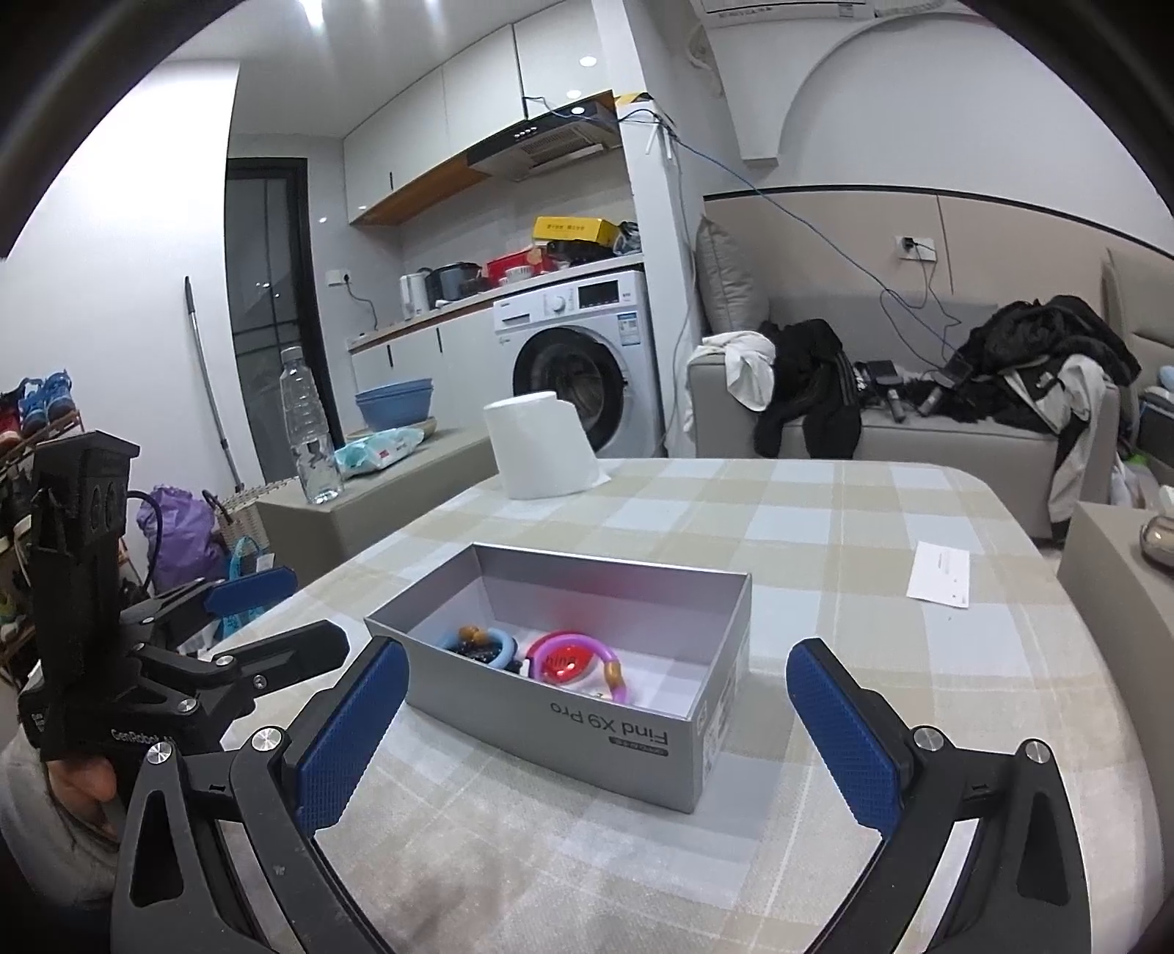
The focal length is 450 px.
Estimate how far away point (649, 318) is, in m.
1.39
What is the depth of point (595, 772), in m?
0.17
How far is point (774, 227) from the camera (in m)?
1.46
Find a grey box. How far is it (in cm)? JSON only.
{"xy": [674, 624], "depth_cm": 23.9}
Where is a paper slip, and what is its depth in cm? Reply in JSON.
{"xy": [939, 577], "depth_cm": 26.2}
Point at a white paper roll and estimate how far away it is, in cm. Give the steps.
Position in the image: (544, 452)
Endpoints: (495, 457), (585, 435)
Size in the image = sqrt((585 - 495)**2 + (457 - 435)**2) = 93 px
Real size ~ 11.7 cm
Depth = focal length * real size / size in the image = 450 * 11.7 / 93 = 56.6 cm
